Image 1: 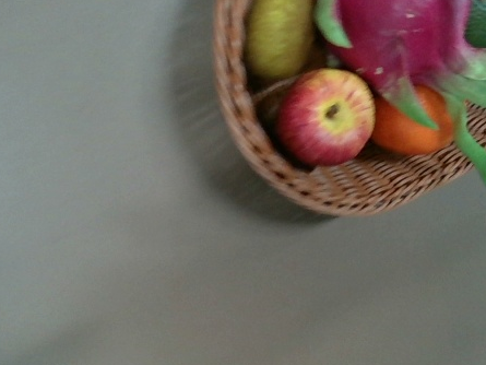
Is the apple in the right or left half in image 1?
Right
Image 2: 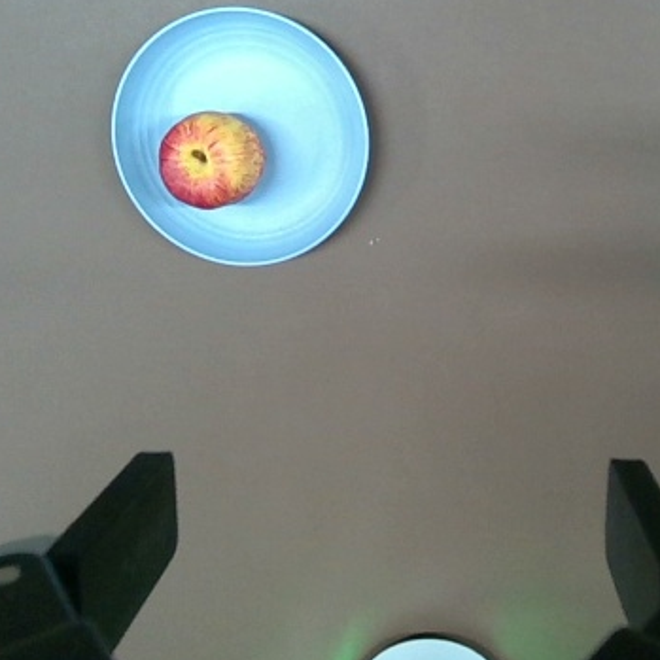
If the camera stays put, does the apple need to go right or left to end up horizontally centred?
Right
